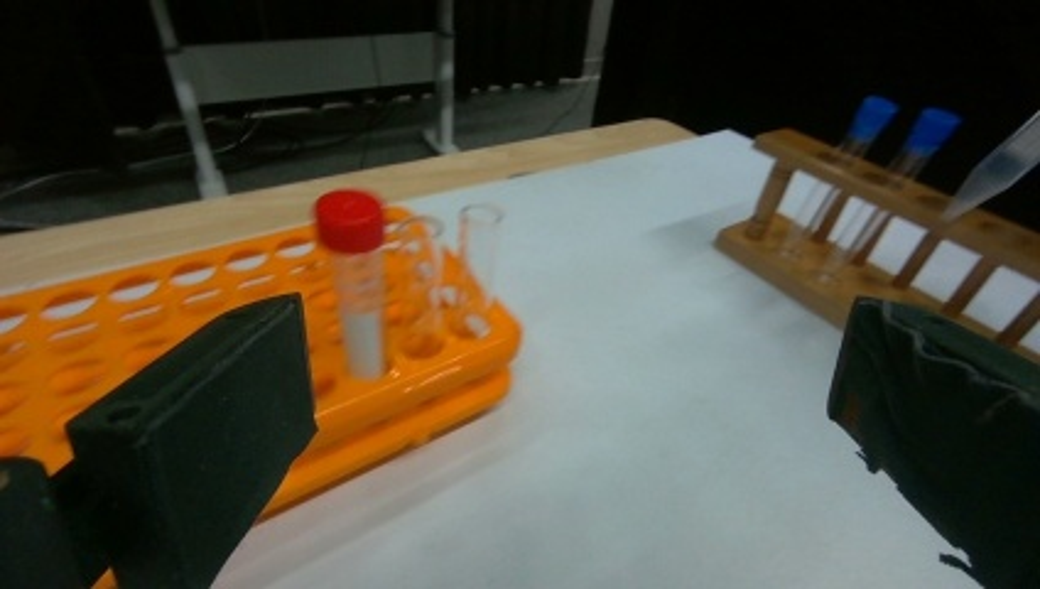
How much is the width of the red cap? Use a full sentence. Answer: The physical width of the red cap comes out to 1.8 centimeters.
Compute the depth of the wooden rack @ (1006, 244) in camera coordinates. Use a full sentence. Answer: The camera sees the wooden rack @ (1006, 244) at a depth of 25.1 centimeters.
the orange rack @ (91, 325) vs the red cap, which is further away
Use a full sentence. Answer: Of the orange rack @ (91, 325) and the red cap, the one with the larger depth is the orange rack.
